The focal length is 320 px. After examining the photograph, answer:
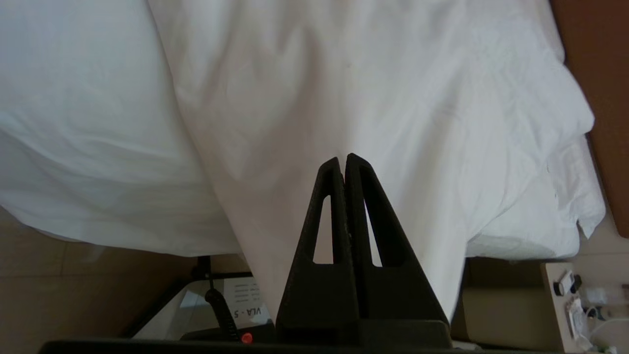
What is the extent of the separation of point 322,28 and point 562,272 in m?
1.184

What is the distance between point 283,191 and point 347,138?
0.069m

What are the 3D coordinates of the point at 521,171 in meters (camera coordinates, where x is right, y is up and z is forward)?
(0.498, 0.027, 0.767)

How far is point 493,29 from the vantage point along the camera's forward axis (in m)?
0.747

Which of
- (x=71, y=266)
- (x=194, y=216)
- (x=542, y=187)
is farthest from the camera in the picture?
(x=542, y=187)

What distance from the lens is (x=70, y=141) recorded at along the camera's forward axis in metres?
0.278

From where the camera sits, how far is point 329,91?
245 millimetres

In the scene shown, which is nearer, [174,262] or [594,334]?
[174,262]

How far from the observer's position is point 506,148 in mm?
715

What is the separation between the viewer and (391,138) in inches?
10.20

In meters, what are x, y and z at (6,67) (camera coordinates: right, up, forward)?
(-0.232, 0.086, 0.237)

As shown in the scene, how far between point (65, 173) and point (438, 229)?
0.346 meters

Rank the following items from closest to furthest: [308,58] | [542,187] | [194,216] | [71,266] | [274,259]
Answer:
[308,58] < [274,259] < [194,216] < [71,266] < [542,187]

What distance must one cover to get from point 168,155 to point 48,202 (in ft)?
0.596

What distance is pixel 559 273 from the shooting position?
102.1cm

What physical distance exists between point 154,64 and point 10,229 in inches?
23.02

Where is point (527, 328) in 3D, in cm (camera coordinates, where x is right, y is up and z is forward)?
(72.5, -49.9, 108.3)

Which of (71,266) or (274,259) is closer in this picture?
(274,259)

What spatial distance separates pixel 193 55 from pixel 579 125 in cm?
105.1

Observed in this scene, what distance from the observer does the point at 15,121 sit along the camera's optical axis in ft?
0.810

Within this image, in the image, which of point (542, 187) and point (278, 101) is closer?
point (278, 101)

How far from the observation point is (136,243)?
0.485 meters

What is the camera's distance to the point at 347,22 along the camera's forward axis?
0.858 feet
